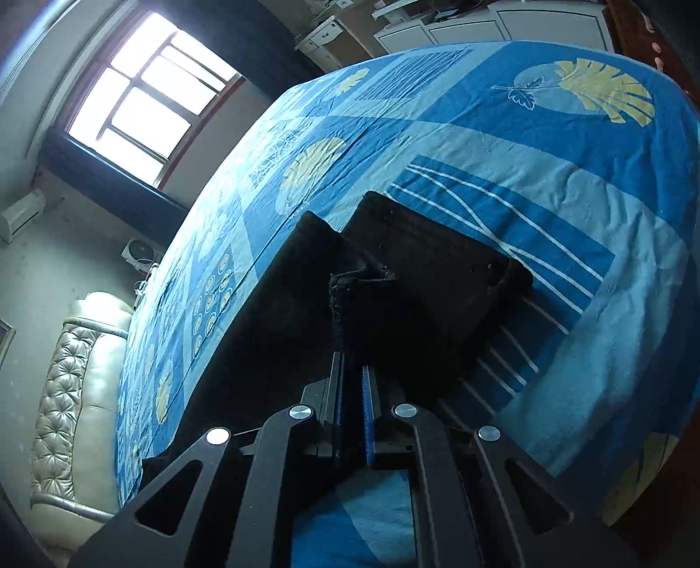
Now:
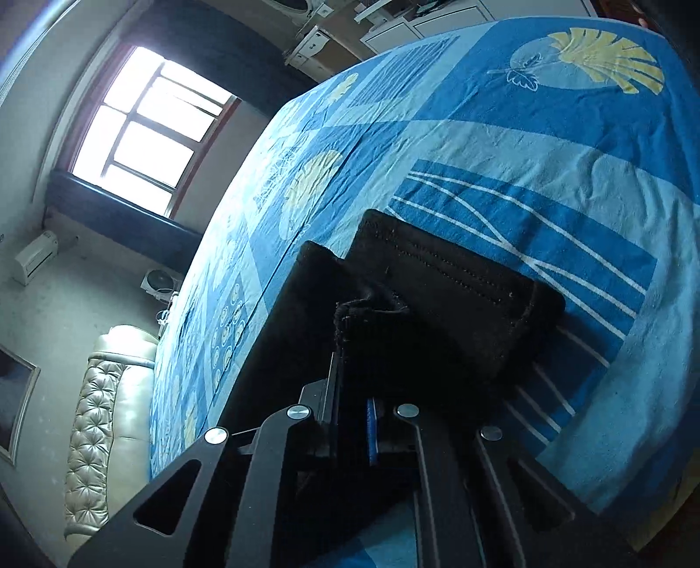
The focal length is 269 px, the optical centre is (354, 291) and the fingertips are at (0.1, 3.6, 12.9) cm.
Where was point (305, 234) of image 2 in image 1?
[303, 210]
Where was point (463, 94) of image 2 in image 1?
[466, 103]
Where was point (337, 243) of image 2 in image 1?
[334, 219]
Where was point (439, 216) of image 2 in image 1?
[432, 203]
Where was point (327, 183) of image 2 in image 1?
[329, 167]
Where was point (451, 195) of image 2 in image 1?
[444, 188]
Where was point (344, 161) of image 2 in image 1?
[348, 149]
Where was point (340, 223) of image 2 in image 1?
[339, 203]
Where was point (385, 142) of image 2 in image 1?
[389, 136]
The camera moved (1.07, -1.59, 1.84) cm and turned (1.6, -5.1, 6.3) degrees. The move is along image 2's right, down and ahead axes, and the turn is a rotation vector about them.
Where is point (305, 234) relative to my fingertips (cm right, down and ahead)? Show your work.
In image 1: (303, 210)
Lens distortion: too large to triangulate
Depth by eye ≈ 27.6 cm
Right of the camera ≈ -5.1 cm
Down from the camera ≈ -6.0 cm
Offset = (right, down, depth) - fingertips = (-5.1, -6.0, 27.6) - (0.1, 3.6, 12.9) = (-5.2, -9.6, 14.7) cm
Between the fingers? no
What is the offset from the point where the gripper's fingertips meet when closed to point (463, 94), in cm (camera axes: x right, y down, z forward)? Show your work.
In image 1: (466, 103)
Lens distortion: too large to triangulate
Depth by eye ≈ 15.8 cm
Right of the camera ≈ 8.7 cm
Down from the camera ≈ -15.7 cm
Offset = (right, down, depth) - fingertips = (8.7, -15.7, 15.8) - (0.1, 3.6, 12.9) = (8.6, -19.3, 2.9) cm
Between the fingers? no
